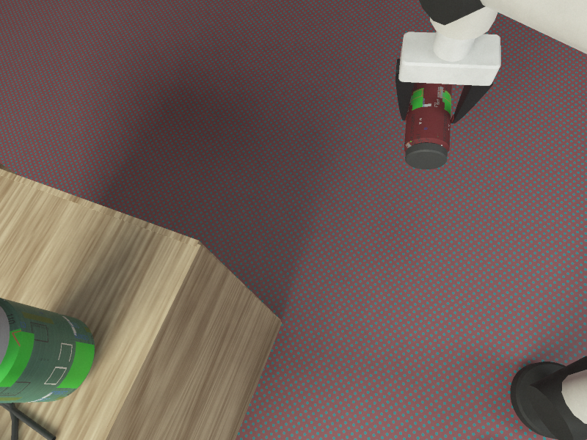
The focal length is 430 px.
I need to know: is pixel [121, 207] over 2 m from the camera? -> no
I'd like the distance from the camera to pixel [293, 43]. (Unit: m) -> roughly 1.074 m
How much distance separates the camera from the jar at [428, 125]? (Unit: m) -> roughly 0.615 m
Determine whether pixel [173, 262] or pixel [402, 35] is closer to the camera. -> pixel [173, 262]
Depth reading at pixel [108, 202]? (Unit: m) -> roughly 0.971 m
